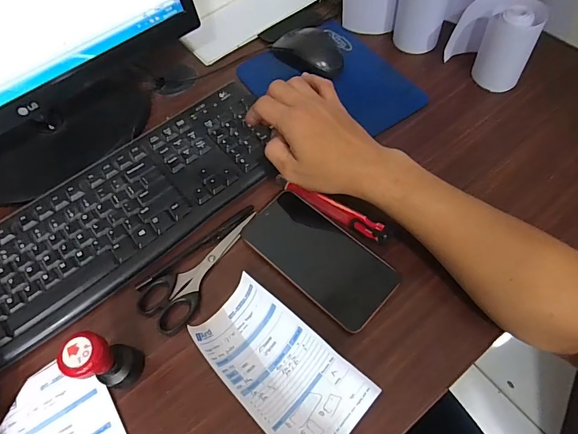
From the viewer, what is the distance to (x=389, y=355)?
1.125 ft

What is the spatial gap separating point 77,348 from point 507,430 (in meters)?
1.057

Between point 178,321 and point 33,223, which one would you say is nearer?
point 178,321

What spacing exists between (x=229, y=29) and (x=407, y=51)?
10.46 inches

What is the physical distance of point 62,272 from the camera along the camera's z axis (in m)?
0.395

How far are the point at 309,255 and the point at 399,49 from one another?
1.474ft

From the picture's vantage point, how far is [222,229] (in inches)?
16.42

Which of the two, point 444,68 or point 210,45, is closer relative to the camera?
point 444,68

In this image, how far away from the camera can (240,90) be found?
505mm

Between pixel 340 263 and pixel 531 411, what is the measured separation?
67.8 centimetres

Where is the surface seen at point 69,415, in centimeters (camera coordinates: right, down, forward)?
(-19.6, 17.8, 33.7)

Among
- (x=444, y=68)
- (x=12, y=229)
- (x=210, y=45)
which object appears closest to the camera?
(x=12, y=229)

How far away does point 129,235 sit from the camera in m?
0.408

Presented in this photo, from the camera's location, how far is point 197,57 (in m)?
0.567

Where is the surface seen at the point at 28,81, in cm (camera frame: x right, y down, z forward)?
(-26.8, -13.8, 40.7)

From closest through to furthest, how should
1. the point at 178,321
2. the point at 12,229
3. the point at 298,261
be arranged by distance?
the point at 178,321
the point at 12,229
the point at 298,261

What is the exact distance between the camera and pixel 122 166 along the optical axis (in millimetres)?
457

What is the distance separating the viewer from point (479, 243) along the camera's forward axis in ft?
1.035

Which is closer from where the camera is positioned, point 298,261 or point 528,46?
point 528,46

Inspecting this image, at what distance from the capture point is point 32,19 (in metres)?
0.383

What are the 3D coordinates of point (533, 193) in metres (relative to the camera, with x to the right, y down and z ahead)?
(0.266, -0.026, 0.403)

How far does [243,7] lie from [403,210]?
0.455 metres

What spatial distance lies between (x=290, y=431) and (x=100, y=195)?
324mm
